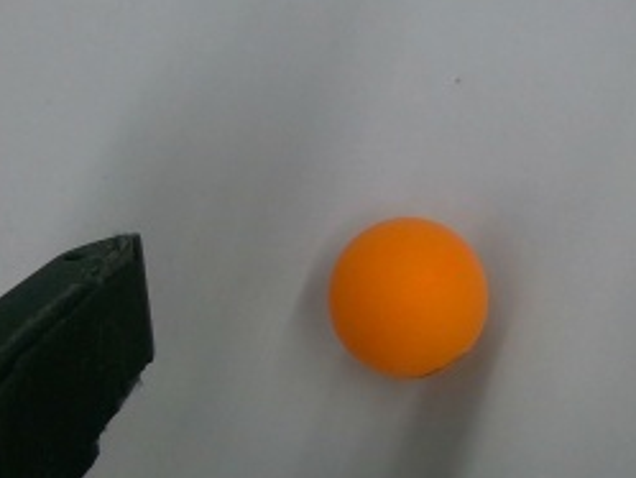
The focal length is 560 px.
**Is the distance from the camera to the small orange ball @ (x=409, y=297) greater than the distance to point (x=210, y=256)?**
No

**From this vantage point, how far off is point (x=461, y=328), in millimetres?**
136 mm from the camera.

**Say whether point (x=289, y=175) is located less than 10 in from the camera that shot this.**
Yes

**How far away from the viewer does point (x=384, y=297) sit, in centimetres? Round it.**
Maybe 14 cm.

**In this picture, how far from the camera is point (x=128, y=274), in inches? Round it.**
It's about 3 in away.

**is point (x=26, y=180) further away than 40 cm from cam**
No

